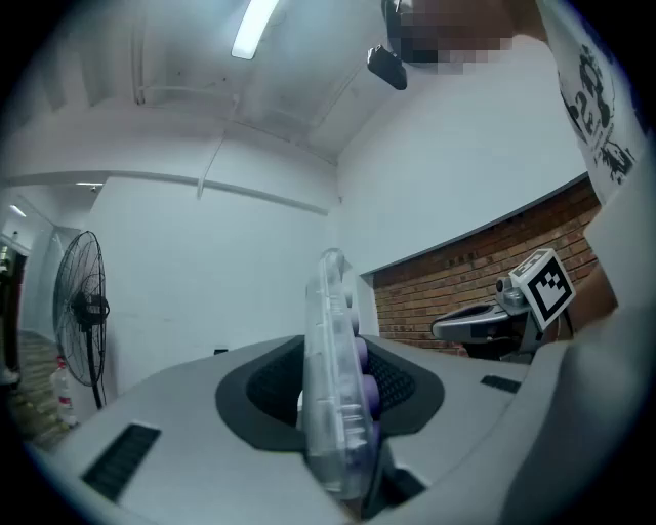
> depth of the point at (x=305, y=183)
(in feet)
The point at (x=305, y=183) sits about 5.6 ft away.
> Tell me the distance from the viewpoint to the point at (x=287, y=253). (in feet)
I'd estimate 4.5 ft.
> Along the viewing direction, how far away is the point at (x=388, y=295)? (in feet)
About 4.6 ft from the camera.
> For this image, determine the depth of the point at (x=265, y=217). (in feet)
4.5 ft.
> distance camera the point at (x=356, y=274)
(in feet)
Its depth is about 5.1 ft.
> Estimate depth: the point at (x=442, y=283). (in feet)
About 3.3 ft from the camera.
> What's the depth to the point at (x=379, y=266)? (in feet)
Depth: 4.4 ft.
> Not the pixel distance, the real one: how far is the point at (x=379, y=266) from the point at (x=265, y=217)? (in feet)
Close to 3.7 ft.
